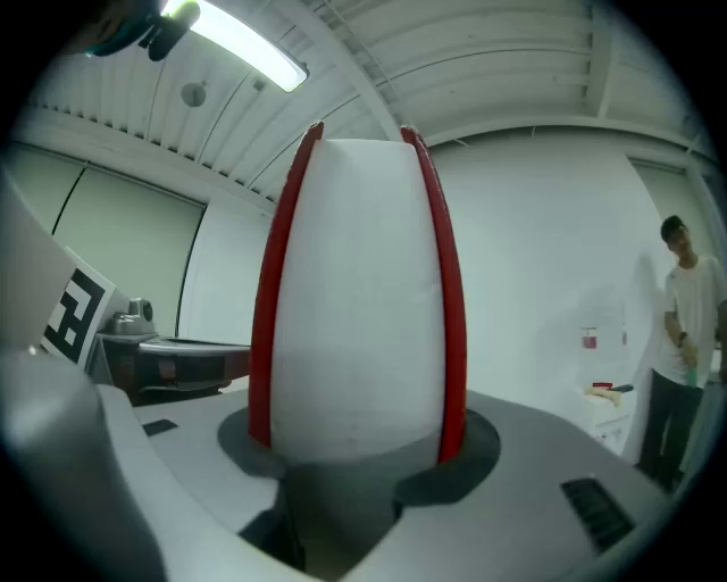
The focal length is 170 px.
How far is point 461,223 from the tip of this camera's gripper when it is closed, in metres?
1.30

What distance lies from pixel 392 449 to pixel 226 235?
2384 mm

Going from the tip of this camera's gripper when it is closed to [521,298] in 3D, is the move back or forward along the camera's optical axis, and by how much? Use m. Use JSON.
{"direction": "forward", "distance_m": 0.678}

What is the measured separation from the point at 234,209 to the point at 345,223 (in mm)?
2535

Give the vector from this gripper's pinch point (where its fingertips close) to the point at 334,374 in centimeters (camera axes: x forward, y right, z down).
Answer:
(-5.2, -0.2, -2.6)

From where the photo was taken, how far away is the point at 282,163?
1.58m

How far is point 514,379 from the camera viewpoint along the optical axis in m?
0.72

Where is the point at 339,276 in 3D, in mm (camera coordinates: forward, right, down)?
(63, -8, -6)

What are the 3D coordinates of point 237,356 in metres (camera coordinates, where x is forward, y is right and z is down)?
(0.124, -0.106, 0.054)

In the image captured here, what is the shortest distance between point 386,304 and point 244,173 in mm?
2576

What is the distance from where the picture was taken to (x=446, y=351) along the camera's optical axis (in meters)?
0.06

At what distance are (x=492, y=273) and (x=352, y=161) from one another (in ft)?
3.78

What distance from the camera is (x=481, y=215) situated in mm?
991

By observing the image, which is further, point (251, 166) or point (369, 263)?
point (251, 166)

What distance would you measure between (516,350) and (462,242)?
0.75 meters

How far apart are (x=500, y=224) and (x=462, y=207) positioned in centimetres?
29.3

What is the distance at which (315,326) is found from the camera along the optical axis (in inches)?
2.28

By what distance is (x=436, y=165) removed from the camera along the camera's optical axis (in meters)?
1.24

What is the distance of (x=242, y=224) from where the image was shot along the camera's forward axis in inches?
72.65

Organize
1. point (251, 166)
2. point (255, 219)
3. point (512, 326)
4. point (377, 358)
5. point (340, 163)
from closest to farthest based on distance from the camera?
1. point (377, 358)
2. point (340, 163)
3. point (512, 326)
4. point (251, 166)
5. point (255, 219)

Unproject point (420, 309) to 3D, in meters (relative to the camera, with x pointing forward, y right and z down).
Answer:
(0.062, 0.022, 0.006)

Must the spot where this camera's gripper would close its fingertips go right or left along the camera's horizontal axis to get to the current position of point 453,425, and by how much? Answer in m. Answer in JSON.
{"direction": "right", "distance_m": 0.041}

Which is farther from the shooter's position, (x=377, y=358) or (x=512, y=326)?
(x=512, y=326)

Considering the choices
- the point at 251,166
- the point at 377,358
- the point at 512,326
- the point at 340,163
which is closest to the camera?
the point at 377,358

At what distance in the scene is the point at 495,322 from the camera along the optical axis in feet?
2.77

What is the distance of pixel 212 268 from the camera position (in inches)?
59.24

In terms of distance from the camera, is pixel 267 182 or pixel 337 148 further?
pixel 267 182
